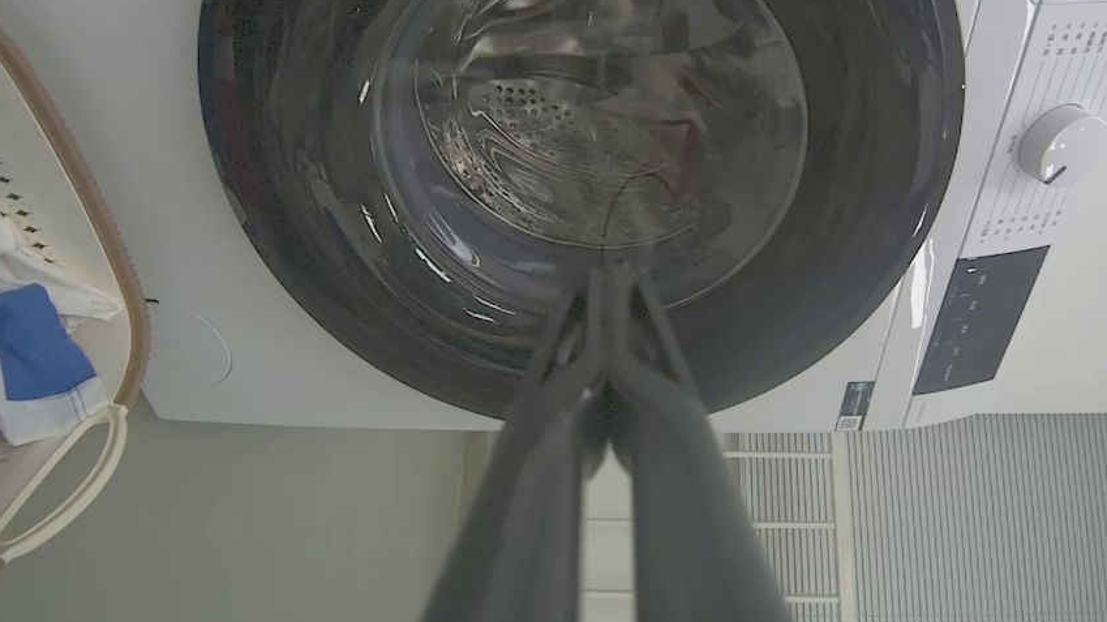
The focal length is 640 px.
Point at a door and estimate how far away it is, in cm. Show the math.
Position in the image: (300, 179)
Endpoints: (200, 102), (962, 102)
Apparent span = 962 - 200 = 762 px
Real span ≈ 48.9 cm
Depth = focal length * real span / apparent span = 640 * 48.9 / 762 = 41.1 cm
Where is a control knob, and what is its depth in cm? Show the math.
Position in the image: (1055, 145)
Endpoints: (1034, 176), (1083, 109)
Apparent span = sqrt((1083 - 1034)^2 + (176 - 109)^2) = 83 px
Real span ≈ 5.6 cm
Depth = focal length * real span / apparent span = 640 * 5.6 / 83 = 43.2 cm
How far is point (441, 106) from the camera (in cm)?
49.0
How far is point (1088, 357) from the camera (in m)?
0.619
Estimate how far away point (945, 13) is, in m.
0.382
